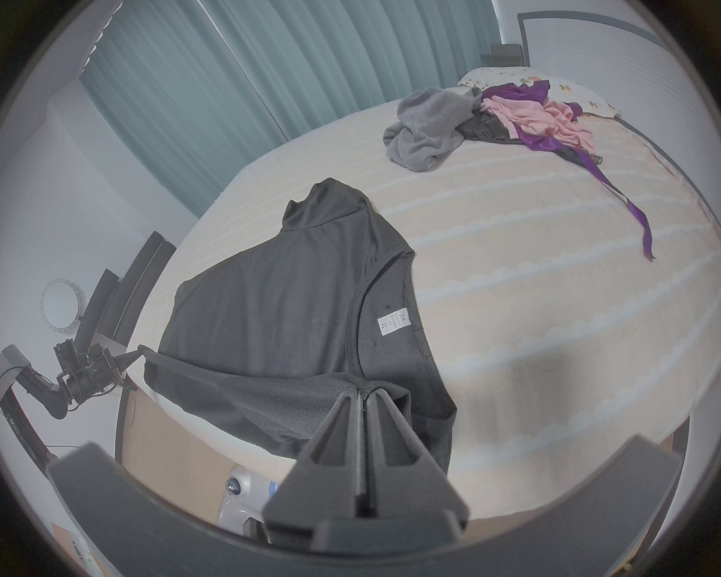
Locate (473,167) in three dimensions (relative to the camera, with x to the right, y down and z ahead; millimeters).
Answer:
(197, -210, 282)

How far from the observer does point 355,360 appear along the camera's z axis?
18.6 cm

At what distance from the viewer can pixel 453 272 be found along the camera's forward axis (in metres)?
0.20

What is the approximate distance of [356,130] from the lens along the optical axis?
626 millimetres

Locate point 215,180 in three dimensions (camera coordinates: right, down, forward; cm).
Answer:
(-148.7, -111.5, 158.1)

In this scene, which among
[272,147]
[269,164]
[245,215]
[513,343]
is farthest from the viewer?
[272,147]

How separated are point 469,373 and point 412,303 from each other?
0.09 metres

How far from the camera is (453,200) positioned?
25.5 centimetres

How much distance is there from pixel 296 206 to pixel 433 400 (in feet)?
1.31

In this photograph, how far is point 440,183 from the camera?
11.24 inches

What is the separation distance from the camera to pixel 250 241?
0.41 meters

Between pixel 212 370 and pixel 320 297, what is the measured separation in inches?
7.94

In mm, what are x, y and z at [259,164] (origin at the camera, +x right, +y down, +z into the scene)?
(-612, -752, 990)

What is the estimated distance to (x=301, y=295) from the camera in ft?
0.84

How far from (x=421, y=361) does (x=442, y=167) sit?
1.084 feet

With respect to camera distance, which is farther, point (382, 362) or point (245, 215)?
point (245, 215)

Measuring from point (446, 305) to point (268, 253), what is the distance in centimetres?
30.7

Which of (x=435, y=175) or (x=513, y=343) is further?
(x=435, y=175)

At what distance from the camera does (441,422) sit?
0.13m

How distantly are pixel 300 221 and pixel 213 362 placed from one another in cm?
28.3

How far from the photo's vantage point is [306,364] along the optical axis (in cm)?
19.8

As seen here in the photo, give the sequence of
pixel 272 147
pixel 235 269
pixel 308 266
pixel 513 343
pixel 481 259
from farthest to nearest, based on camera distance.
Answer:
pixel 272 147
pixel 235 269
pixel 308 266
pixel 481 259
pixel 513 343

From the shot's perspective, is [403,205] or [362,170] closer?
[403,205]
